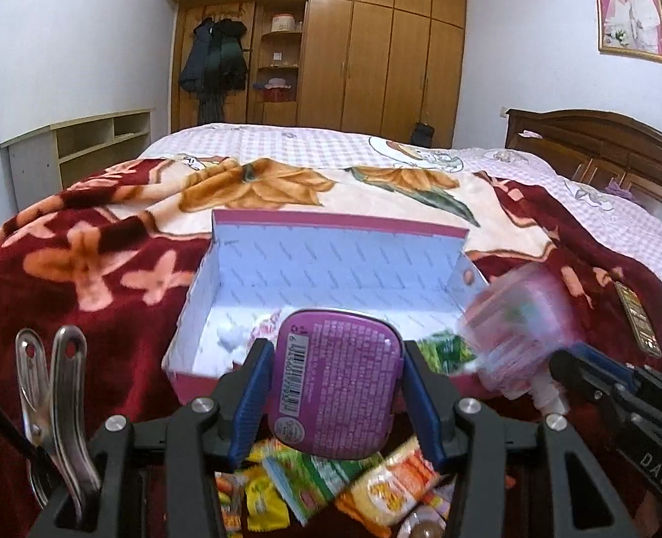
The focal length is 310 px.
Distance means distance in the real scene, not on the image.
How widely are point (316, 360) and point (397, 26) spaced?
3193 millimetres

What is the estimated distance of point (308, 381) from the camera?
104mm

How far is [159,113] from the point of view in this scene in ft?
8.118

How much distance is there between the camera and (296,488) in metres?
0.151

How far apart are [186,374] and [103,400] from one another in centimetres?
9.5

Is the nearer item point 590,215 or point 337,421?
point 337,421

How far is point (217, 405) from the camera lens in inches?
2.97

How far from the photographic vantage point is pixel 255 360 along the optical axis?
0.328ft

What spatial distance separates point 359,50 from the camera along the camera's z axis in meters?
2.288

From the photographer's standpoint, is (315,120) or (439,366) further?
(315,120)

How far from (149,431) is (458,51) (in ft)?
11.431

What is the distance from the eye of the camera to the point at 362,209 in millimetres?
569

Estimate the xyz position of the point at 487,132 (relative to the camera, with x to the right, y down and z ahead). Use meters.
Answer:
(1.376, -1.201, 2.246)

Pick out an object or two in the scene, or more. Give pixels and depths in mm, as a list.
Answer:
- open pink box [325, 270]: 336 mm
- red blanket [71, 286]: 254 mm
- purple tin [334, 385]: 103 mm

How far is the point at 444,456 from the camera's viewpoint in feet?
0.204

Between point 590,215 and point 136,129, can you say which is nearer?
point 590,215

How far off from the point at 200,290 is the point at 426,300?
24.5cm

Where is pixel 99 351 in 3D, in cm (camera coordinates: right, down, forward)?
(-20.4, 7.3, 20.5)
